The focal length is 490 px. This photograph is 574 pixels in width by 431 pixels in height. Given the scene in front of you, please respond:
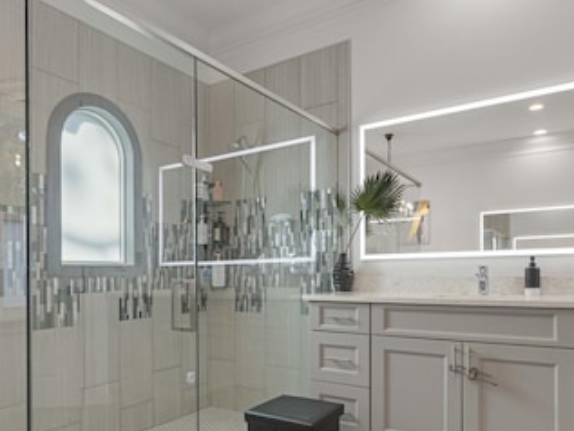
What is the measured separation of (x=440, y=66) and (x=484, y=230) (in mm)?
1070

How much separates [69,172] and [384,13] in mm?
2491

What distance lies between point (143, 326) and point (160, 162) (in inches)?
28.8

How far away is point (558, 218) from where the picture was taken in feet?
9.02

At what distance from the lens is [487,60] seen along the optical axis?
309 cm

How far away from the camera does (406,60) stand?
3337 millimetres

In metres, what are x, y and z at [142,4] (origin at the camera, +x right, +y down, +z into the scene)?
(-1.05, -1.48, 3.63)

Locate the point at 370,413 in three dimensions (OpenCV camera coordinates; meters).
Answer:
(0.45, 1.09, 2.56)

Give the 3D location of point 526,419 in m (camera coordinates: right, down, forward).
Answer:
(1.10, 0.95, 2.21)

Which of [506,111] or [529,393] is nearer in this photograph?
[529,393]

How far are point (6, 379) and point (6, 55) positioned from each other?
44.2 inches

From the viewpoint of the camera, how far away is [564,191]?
277 cm

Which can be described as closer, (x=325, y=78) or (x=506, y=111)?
(x=506, y=111)

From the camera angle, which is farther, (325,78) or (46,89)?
(325,78)

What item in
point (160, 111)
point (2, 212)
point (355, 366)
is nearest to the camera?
point (2, 212)

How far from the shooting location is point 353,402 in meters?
2.62

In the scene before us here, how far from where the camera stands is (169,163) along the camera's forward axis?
7.25 feet

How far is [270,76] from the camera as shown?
3.90 m

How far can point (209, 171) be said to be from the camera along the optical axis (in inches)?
96.3

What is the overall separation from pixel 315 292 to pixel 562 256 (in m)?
1.38

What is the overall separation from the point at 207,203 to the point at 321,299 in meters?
0.89

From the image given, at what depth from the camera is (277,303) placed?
2.86 meters

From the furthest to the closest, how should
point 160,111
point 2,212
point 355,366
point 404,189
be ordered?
point 404,189 → point 355,366 → point 160,111 → point 2,212
